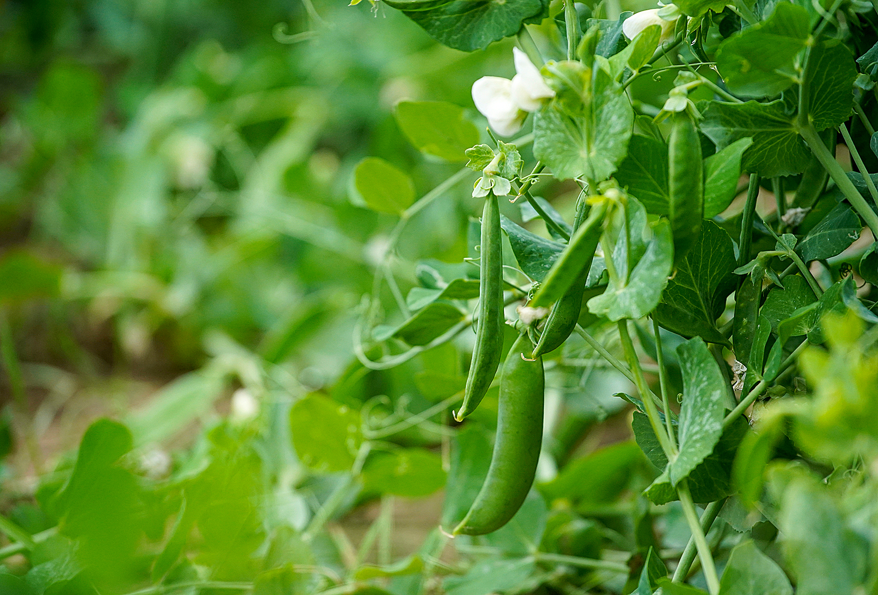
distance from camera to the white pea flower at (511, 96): 301 millimeters
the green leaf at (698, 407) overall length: 43 millimeters
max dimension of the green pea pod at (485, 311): 75 millimeters
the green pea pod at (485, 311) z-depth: 312 millimeters
